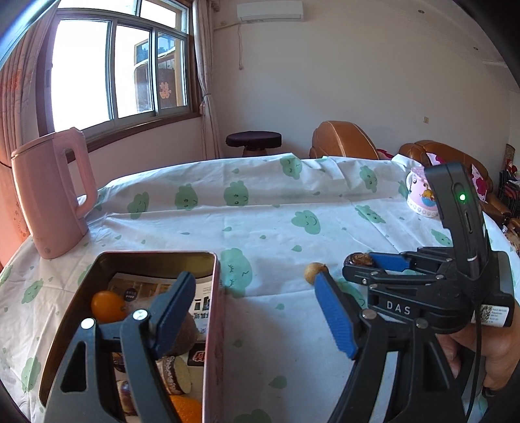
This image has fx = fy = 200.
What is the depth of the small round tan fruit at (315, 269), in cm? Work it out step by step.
True size ~ 2.5 cm
Edge pixels: (305, 279), (322, 263)
Size in pixels = sqrt((322 - 305)**2 + (279 - 263)**2) = 23 px
Depth = focal length * true size / size in pixels = 200 * 2.5 / 23 = 21.7 cm
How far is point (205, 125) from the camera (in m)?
2.05
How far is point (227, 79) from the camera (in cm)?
197.3
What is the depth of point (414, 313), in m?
0.08
